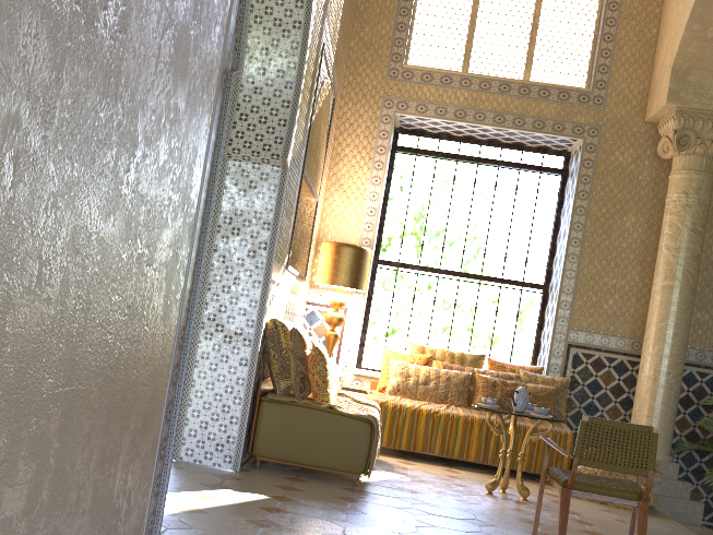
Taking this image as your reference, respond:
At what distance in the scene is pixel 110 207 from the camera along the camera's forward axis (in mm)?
4210

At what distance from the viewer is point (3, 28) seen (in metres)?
2.89

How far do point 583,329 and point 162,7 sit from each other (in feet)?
36.2

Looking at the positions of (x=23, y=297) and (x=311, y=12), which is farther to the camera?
(x=311, y=12)

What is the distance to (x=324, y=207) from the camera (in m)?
14.8

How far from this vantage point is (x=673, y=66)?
44.8ft

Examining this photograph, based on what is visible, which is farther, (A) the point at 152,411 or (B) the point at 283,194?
(B) the point at 283,194

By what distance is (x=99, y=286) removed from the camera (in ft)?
13.8

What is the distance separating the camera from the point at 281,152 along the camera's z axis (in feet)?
31.6

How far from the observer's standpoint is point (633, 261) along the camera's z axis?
14577 mm

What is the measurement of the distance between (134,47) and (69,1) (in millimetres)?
835

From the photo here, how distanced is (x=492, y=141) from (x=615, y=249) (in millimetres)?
2657

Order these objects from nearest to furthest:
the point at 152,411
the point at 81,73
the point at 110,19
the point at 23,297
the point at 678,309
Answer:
the point at 23,297 → the point at 81,73 → the point at 110,19 → the point at 152,411 → the point at 678,309

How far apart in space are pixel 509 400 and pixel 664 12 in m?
6.12

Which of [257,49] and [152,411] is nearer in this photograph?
[152,411]

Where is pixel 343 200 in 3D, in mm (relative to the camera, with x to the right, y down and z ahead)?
(-207, -1016, 14784)

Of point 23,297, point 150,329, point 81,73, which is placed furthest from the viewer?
point 150,329

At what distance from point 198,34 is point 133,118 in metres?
1.15

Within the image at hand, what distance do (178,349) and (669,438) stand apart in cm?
944

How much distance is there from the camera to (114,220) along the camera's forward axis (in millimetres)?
4285

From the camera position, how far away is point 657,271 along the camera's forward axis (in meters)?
13.8

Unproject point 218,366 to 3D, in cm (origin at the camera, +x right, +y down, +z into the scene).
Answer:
(-139, 100, 965)

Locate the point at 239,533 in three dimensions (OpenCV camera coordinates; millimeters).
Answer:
(-844, 1924, 6874)
